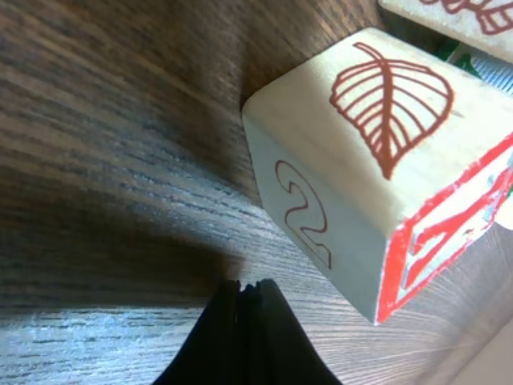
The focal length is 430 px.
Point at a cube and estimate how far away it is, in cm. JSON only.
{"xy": [389, 142], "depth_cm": 5.4}
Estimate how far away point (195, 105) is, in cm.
6.0
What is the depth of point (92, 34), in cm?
4.6
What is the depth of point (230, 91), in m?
0.06
